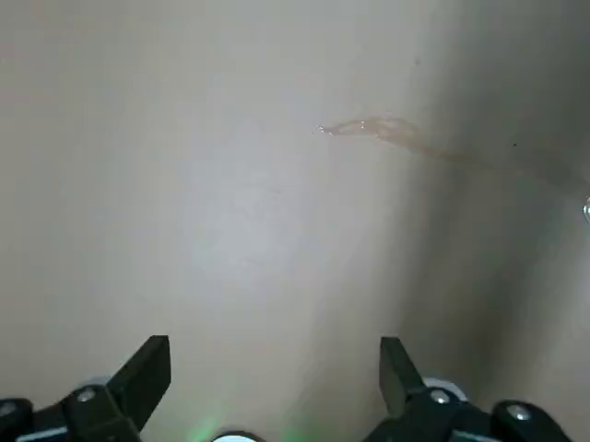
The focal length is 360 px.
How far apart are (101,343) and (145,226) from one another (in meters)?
0.27

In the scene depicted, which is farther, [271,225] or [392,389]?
[271,225]

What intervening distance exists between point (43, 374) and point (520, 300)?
919mm

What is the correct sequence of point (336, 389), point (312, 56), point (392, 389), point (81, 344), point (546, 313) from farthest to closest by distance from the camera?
point (81, 344) > point (336, 389) > point (546, 313) > point (312, 56) > point (392, 389)

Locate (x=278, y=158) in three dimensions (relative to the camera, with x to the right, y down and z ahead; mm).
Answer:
(-29, -108, 577)

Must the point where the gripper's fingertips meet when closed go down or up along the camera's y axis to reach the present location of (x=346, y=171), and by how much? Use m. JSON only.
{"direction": "up", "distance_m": 0.137}

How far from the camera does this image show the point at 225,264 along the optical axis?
628 millimetres

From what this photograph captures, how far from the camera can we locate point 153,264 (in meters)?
0.65

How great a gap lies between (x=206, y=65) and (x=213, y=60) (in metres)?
0.01

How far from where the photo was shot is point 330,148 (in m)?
0.56

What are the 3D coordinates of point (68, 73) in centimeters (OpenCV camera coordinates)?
(-37.8, -25.4, 58.8)

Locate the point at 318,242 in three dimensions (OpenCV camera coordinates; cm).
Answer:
(3.7, 2.8, 59.9)

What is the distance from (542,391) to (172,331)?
66.2 centimetres

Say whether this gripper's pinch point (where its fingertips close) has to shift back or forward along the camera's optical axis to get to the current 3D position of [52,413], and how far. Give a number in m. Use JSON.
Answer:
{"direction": "back", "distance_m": 0.057}

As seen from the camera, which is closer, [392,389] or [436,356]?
[392,389]

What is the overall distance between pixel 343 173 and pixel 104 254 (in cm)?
45.6

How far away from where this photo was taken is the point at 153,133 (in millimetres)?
594

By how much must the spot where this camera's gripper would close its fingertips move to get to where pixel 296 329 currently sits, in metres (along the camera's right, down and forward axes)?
(0.008, 0.133, 0.482)

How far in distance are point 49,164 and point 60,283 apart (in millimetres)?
226

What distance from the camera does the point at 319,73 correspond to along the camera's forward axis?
1.774 feet

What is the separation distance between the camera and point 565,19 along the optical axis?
1.596 ft

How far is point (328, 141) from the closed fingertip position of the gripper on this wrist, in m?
0.45

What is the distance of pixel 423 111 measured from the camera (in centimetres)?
53.5

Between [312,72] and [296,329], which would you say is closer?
[312,72]

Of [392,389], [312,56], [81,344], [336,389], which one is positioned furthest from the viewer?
[81,344]

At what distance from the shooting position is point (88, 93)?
1.942ft

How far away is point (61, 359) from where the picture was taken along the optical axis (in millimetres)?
719
